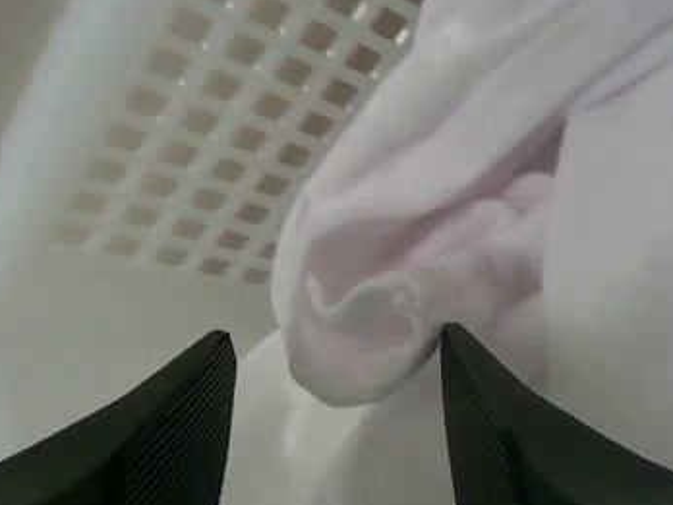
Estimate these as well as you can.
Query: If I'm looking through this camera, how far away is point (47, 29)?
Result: 15.9 cm
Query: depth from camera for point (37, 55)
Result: 16.2 cm
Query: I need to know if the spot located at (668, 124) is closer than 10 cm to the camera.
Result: no
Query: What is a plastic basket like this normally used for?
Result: It is normally used for holding or carrying things such as laundry.
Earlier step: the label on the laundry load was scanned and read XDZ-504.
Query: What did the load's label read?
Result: The load's label read XDZ-504.
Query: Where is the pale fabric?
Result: In the white basket.
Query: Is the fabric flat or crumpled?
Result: Crumpled and bunched up.
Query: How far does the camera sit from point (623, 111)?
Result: 15.6 cm
